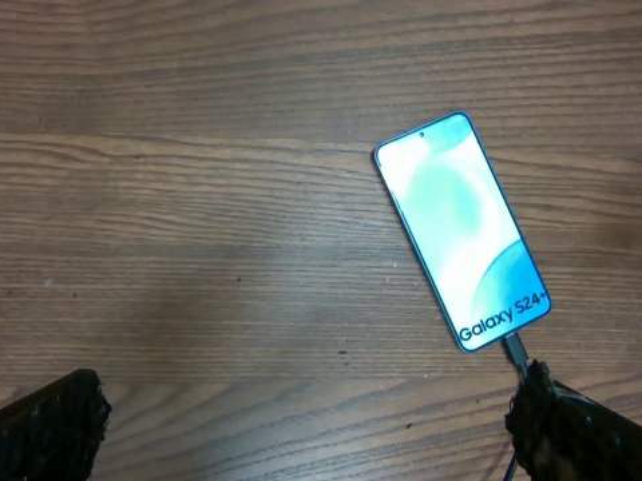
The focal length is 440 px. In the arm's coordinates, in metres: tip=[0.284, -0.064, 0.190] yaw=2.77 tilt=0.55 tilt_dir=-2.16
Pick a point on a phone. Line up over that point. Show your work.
Phone: at (463, 227)
Going straight down, the gripper lands at: (276, 313)
Error right in the picture ≈ 0.128 m
Error up in the picture ≈ 0.061 m
Picture right, in the arm's axes = (cos(yaw), sin(yaw)) = (cos(2.77), sin(2.77)) = (-0.932, 0.363)
Picture up, in the arm's axes = (-sin(yaw), cos(yaw)) = (-0.363, -0.932)
Move = error right × picture right + error up × picture up = 0.128 × (-0.932, 0.363) + 0.061 × (-0.363, -0.932) = (-0.141, -0.010) m
Goal = tip + move = (0.284, -0.064) + (-0.141, -0.010) = (0.143, -0.074) m
Distance to move = √((-0.141)² + (-0.010)²) = 0.141 m
Lined up already (within 0.02 m)? 0.141 ≥ 0.02, so no
